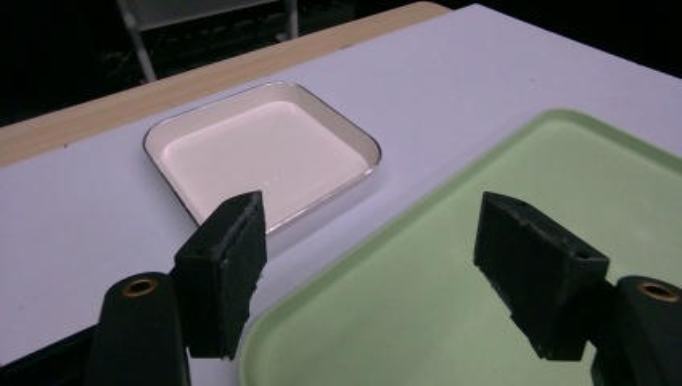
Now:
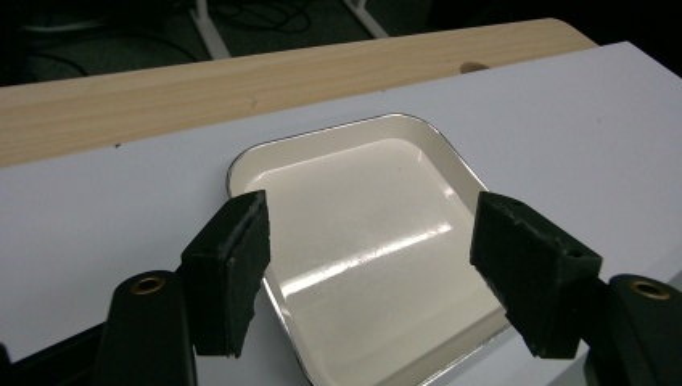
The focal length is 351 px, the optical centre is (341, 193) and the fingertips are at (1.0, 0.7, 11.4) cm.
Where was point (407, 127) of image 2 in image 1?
[283, 91]
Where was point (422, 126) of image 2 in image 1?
[294, 88]
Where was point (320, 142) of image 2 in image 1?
[213, 113]
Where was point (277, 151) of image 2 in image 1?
[178, 124]
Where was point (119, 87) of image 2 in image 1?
[65, 116]
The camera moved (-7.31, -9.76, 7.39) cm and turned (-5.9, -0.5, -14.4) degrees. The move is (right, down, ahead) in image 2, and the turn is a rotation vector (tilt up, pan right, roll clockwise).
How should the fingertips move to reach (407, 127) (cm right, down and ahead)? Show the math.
In image 1: (283, 91)
Lens distortion: small
Corrected for the turn = (283, 91) rotated by (5.9, 0.5, 14.4) degrees = (317, 39)
Shift in x = 317 - 407 = -90 px
Pixels from centre = 317 - 341 = -24 px
Depth = (focal length * move right - pixels from centre * move ahead) / shift = (351 * (-7.31) - (-24) * 7.39) / (-90) = (-2565.81 - (-177.36)) / (-90) = -2388.45 / (-90) = 26.5 cm
Right of the camera = (x - centre x) * depth / focal length = (407 - 341) * 26.5 / 351 = 5.0 cm
Down from the camera = (y - centre y) * depth / focal length = (127 - 193) * 26.5 / 351 = -5.0 cm
Offset = (right, down, depth) - fingertips = (5.0, -5.0, 26.5) - (1.0, 0.7, 11.4) = (4.0, -5.7, 15.1) cm
Between the fingers? no
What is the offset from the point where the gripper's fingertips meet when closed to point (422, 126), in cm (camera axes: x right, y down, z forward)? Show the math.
In image 1: (294, 88)
Lens distortion: small
Corrected for the turn = (294, 88) rotated by (5.9, 0.5, 14.4) degrees = (329, 39)
Shift in x = 329 - 422 = -93 px
Pixels from centre = 329 - 341 = -12 px
Depth = (focal length * move right - pixels from centre * move ahead) / shift = (351 * (-7.31) - (-12) * 7.39) / (-93) = (-2565.81 - (-88.68)) / (-93) = -2477.13 / (-93) = 26.6 cm
Right of the camera = (x - centre x) * depth / focal length = (422 - 341) * 26.6 / 351 = 6.1 cm
Down from the camera = (y - centre y) * depth / focal length = (126 - 193) * 26.6 / 351 = -5.1 cm
Offset = (right, down, depth) - fingertips = (6.1, -5.1, 26.6) - (1.0, 0.7, 11.4) = (5.1, -5.8, 15.2) cm
Between the fingers? no
